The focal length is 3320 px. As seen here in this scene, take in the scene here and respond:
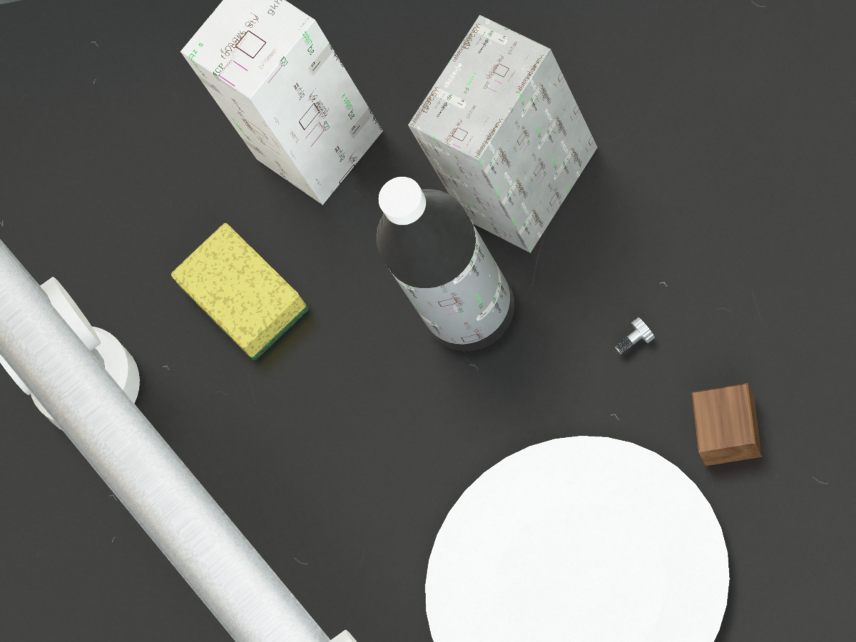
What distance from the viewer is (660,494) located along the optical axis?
2.34 meters

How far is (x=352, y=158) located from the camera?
2.50 meters

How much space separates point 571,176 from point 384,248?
20.5 centimetres

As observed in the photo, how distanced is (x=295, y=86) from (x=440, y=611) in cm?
38.8

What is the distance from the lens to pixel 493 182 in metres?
2.33

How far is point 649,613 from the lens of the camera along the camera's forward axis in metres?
2.32

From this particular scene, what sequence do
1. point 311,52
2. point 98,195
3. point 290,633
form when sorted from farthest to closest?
point 98,195, point 311,52, point 290,633

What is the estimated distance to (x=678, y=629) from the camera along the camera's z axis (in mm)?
2300

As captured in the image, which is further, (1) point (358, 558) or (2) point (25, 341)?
(1) point (358, 558)

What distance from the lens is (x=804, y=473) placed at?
2.33 meters

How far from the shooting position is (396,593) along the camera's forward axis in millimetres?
2372

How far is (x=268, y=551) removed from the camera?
7.900 ft

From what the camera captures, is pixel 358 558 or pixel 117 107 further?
pixel 117 107

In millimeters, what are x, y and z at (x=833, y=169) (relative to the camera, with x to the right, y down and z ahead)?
(295, -110, 2410)

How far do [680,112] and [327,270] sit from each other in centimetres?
28.8

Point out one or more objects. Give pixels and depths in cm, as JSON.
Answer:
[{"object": "box", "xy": [504, 133], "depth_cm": 230.9}, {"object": "bolt", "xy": [635, 336], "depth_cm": 238.5}]

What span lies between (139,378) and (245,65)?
27.7 cm

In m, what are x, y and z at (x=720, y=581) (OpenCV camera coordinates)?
(0.203, 0.180, 2.301)
